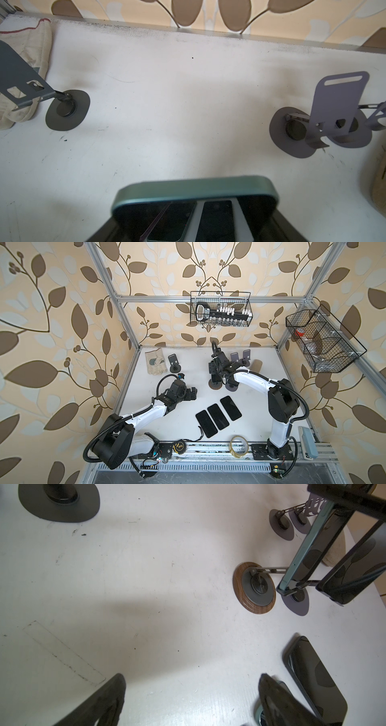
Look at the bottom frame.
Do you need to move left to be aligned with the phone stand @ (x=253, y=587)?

No.

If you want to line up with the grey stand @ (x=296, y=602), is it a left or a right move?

right

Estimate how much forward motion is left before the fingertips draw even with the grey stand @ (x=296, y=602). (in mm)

185

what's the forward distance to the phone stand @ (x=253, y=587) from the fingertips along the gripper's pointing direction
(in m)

0.157

